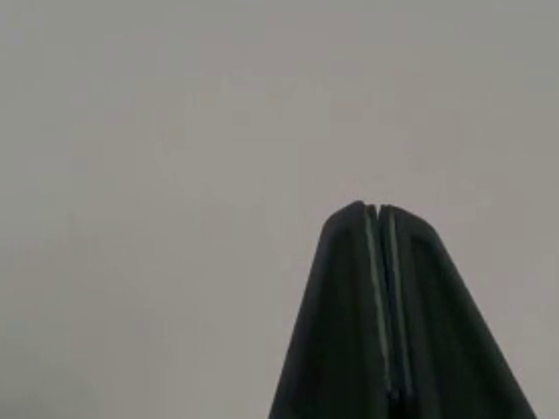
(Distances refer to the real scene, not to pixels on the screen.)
Prompt: Please compute the straight-line distance between pixel (381,150) and pixel (511,217). No need to be exact. Say it as you would aloud.
Response: Ten centimetres.

Prompt: Depth to pixel (268,326), please. No need to be exact. Say it as you would aloud.
Response: Thirty-six centimetres.

Prompt: Give me the depth of pixel (165,211). No need to be exact. Say it as you would aloud.
Response: Forty-two centimetres.

Prompt: Need depth of pixel (375,19) from the camera. No need to be exact. Say it as you would aloud.
Response: Fifty-nine centimetres.

Prompt: Find the distance between pixel (381,150) and the camera. No need to be exact. Say it as you would aloud.
Response: Forty-six centimetres.

